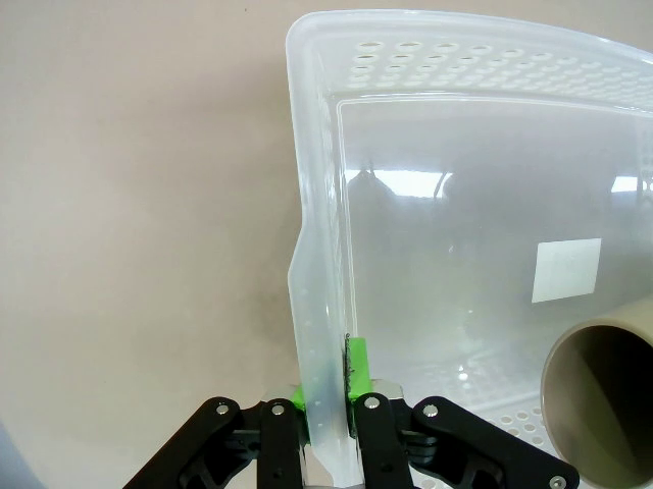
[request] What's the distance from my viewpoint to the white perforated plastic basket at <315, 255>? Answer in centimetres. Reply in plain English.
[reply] Seen from the camera, the white perforated plastic basket at <315, 255> lies at a depth of 10.9 cm.
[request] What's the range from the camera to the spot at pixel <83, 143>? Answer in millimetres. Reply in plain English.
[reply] The range from the camera to the spot at pixel <83, 143> is 177 mm.
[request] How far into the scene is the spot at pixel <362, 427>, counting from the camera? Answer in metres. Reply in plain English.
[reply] The depth of the spot at pixel <362, 427> is 0.097 m.
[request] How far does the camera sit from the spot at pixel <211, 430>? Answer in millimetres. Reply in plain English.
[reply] Along the camera's viewing axis, the spot at pixel <211, 430> is 97 mm out.
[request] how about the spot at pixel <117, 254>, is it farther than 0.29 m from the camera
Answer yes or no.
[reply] No
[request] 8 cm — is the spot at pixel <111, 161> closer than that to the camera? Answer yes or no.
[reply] No
